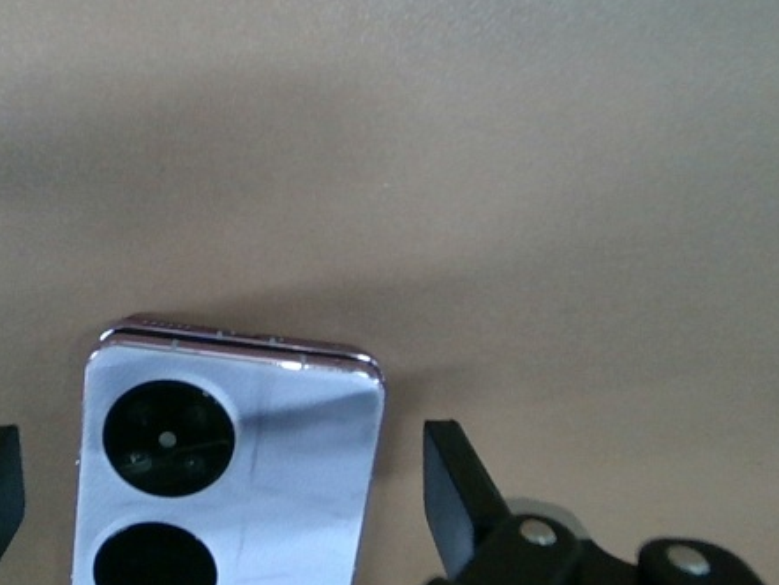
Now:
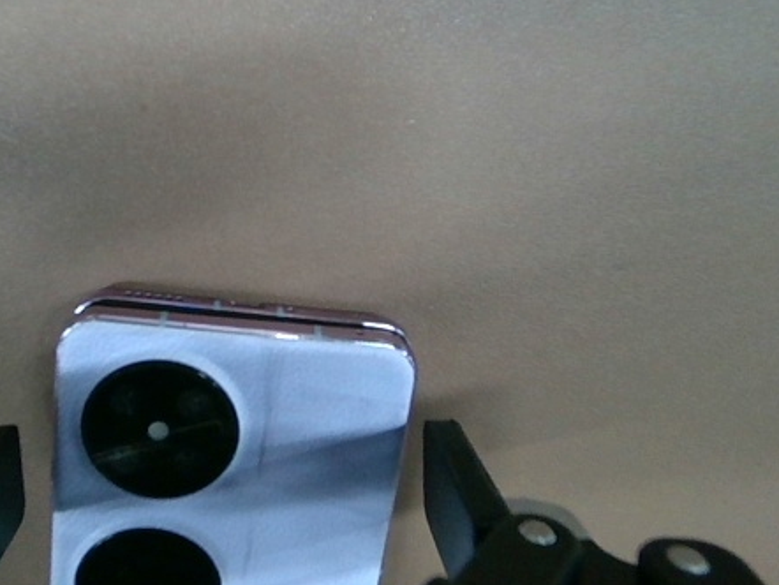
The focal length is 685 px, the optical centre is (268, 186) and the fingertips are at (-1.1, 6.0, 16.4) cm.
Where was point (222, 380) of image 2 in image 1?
[222, 398]
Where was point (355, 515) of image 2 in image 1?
[332, 516]
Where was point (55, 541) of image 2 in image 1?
[78, 532]
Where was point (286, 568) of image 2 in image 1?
[273, 560]
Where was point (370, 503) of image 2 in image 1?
[347, 506]
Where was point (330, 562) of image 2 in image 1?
[311, 557]
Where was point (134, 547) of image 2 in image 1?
[144, 538]
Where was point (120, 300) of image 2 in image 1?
[139, 329]
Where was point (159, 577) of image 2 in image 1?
[165, 564]
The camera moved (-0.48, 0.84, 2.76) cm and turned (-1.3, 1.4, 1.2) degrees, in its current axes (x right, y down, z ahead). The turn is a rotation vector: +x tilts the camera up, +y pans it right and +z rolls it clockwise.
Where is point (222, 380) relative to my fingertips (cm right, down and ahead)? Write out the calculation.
Same point in image 1: (222, 398)
Lens distortion: small
Corrected for the turn = (222, 398) rotated by (1.3, -1.4, -1.2) degrees = (210, 383)
Disparity in x = 210 - 222 = -12 px
Pixels from centre = 210 - 268 = -58 px
Depth = (focal length · move right - pixels from centre · move ahead) / disparity = (685 · (-0.48) - (-58) · 2.76) / (-12) = (-328.8 - (-160.08)) / (-12) = -168.72 / (-12) = 14.1 cm
Right of the camera = (x - centre x) · depth / focal length = (222 - 268) · 14.1 / 685 = -0.9 cm
Down from the camera = (y - centre y) · depth / focal length = (380 - 186) · 14.1 / 685 = 4.0 cm
From the fingertips = (right, down, depth) - fingertips = (-0.9, 4.0, 14.1) - (-1.1, 6.0, 16.4) = (0.2, -2.0, -2.3) cm
If I closed now, would that point be between the fingertips? no
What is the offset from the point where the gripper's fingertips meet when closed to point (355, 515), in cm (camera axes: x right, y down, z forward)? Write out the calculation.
Same point in image 1: (332, 516)
Lens distortion: small
Corrected for the turn = (332, 516) rotated by (1.3, -1.4, -1.2) degrees = (321, 495)
Disparity in x = 321 - 355 = -34 px
Pixels from centre = 321 - 268 = 53 px
Depth = (focal length · move right - pixels from centre · move ahead) / disparity = (685 · (-0.48) - 53 · 2.76) / (-34) = (-328.8 - 146.28) / (-34) = -475.08 / (-34) = 14.0 cm
Right of the camera = (x - centre x) · depth / focal length = (355 - 268) · 14.0 / 685 = 1.8 cm
Down from the camera = (y - centre y) · depth / focal length = (515 - 186) · 14.0 / 685 = 6.7 cm
From the fingertips = (right, down, depth) - fingertips = (1.8, 6.7, 14.0) - (-1.1, 6.0, 16.4) = (2.9, 0.7, -2.4) cm
If I closed now, would that point be between the fingertips? maybe
